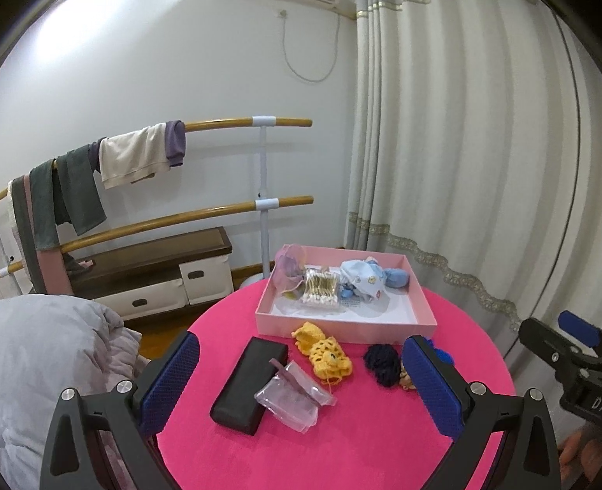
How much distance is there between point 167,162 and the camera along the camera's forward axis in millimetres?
990

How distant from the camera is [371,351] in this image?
0.321 meters

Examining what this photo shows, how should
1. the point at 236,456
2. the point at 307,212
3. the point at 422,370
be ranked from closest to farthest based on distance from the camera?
the point at 422,370 → the point at 236,456 → the point at 307,212

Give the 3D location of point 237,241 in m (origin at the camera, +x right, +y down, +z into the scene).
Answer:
(-0.447, -0.028, 1.685)

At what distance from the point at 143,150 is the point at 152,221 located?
1.196 feet

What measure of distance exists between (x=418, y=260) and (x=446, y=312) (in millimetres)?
938

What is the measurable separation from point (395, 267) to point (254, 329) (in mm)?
354

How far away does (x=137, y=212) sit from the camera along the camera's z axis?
50.25 inches

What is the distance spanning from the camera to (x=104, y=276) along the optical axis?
3.307 feet

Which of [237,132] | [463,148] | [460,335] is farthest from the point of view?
[237,132]

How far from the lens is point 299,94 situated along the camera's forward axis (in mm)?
1426

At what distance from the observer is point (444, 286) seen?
3.634 ft

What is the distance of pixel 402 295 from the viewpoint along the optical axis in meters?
0.466

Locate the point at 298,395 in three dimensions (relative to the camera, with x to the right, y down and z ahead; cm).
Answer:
(-0.3, 17.6, 24.8)

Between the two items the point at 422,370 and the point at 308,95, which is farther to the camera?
the point at 308,95

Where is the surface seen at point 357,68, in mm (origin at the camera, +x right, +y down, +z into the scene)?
(424, -1361, 1466)

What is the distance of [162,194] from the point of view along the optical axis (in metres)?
1.316

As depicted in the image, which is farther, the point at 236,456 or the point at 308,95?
the point at 308,95

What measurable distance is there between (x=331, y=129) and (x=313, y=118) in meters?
0.167

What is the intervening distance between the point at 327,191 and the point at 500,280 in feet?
4.494

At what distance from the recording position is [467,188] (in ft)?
3.023

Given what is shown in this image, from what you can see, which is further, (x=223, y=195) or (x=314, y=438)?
(x=223, y=195)

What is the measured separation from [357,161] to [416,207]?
0.554 metres
